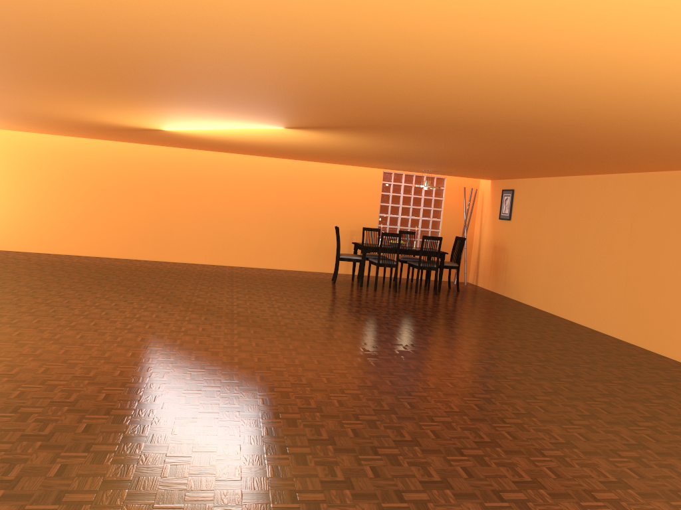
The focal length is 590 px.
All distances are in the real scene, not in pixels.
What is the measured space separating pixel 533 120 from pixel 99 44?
92.7 inches

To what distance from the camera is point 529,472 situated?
266 cm

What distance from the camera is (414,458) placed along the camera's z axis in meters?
2.70

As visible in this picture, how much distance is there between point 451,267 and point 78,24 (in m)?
6.95

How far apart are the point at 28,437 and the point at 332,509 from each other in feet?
4.52

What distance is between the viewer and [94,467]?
2.34 metres

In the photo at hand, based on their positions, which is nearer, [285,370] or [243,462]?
[243,462]

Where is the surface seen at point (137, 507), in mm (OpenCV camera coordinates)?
(-717, 891, 2082)

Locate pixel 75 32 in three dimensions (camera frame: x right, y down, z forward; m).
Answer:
(-1.06, -0.89, 2.36)

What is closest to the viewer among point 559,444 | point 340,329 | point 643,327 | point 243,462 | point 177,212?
point 243,462

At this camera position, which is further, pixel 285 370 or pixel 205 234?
pixel 205 234

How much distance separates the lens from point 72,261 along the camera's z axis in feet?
26.5

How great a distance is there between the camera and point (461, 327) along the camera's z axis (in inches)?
233

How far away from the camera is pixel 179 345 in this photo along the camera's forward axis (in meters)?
4.28

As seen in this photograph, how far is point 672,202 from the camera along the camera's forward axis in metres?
5.49

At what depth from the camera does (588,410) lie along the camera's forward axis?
3632 mm

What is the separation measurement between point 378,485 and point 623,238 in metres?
4.79

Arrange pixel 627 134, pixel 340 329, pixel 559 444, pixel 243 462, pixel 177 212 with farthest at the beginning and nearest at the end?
pixel 177 212
pixel 340 329
pixel 627 134
pixel 559 444
pixel 243 462

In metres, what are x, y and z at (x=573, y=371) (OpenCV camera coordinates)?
(1.81, 0.90, 4.57)

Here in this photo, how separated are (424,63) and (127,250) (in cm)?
750

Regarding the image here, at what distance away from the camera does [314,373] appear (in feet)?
12.8

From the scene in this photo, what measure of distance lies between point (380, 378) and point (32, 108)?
12.7ft

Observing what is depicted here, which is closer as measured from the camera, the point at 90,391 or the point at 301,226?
the point at 90,391
